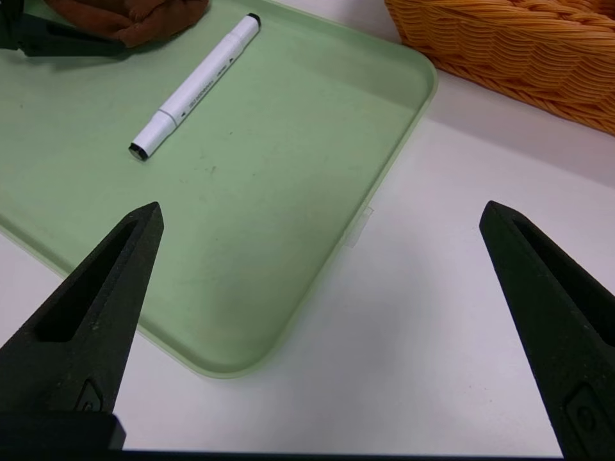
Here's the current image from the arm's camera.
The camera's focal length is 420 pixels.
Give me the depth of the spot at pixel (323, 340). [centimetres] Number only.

23.9

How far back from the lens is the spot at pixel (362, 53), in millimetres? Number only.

327

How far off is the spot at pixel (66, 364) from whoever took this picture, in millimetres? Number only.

64

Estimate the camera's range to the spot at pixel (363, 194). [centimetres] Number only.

27.7

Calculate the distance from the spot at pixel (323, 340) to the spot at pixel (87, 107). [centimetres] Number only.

25.9

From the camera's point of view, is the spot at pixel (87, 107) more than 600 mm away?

no

